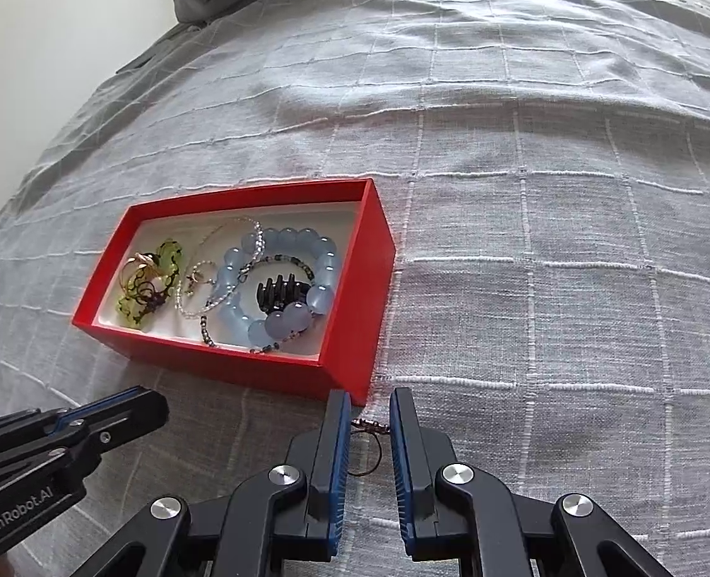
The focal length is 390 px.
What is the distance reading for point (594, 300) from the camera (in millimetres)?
173

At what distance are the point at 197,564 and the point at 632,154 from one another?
12.43 inches

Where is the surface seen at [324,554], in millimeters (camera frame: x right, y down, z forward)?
(-7, 52, 64)

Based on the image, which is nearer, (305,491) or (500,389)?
(305,491)

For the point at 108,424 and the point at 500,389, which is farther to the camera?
the point at 500,389

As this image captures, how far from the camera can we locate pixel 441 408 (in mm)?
166

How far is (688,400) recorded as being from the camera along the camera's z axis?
13.0 cm

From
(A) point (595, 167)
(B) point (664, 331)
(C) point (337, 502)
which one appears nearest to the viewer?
(C) point (337, 502)

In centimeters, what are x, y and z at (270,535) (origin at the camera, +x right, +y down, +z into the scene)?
(-1.6, 4.6, 6.1)

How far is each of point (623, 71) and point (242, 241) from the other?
371 millimetres

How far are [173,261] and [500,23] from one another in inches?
16.42

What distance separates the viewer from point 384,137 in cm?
28.0

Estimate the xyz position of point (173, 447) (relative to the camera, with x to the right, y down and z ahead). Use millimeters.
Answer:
(-107, 91, 195)

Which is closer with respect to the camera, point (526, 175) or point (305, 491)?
point (305, 491)

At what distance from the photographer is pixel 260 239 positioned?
189 mm

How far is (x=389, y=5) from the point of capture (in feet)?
1.51

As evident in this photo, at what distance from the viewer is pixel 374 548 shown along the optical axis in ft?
0.47

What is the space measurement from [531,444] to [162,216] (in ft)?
0.83

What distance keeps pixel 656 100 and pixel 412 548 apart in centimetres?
34.1

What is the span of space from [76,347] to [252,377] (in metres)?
0.21

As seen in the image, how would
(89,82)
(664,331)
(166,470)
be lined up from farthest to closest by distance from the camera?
(89,82), (166,470), (664,331)

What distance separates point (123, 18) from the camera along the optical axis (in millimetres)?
1180

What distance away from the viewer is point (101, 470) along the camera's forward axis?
0.651ft
